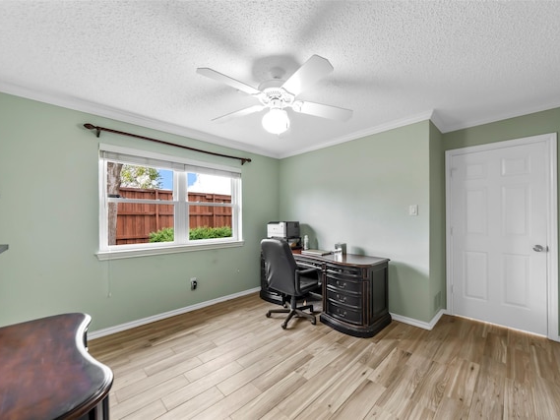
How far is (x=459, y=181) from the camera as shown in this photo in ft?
9.62

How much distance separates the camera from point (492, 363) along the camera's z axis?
2015 millimetres

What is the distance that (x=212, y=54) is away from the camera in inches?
67.0

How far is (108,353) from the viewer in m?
2.28

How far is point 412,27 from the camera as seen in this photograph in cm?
143

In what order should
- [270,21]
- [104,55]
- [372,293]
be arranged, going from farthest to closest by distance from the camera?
1. [372,293]
2. [104,55]
3. [270,21]

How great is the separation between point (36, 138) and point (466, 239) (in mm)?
4647

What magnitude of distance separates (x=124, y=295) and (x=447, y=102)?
3.96 meters

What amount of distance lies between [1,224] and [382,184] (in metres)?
3.79

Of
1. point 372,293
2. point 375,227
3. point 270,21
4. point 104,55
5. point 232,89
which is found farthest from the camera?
point 375,227

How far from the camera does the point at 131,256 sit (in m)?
2.78

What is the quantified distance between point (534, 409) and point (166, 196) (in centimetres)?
381

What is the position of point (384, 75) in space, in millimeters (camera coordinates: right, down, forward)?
(843, -1086, 1938)

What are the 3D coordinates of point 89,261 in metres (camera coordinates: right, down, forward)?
(-1.95, 0.52, 2.54)

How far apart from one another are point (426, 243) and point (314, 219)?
5.31ft

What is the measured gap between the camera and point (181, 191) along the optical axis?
326 cm

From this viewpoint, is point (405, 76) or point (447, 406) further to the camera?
point (405, 76)

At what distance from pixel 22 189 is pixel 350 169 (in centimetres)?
350

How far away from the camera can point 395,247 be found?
292 cm

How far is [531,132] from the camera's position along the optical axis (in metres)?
2.48

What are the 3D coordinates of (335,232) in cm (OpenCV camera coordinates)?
(82, 33, 356)

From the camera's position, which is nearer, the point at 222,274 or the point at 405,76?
the point at 405,76
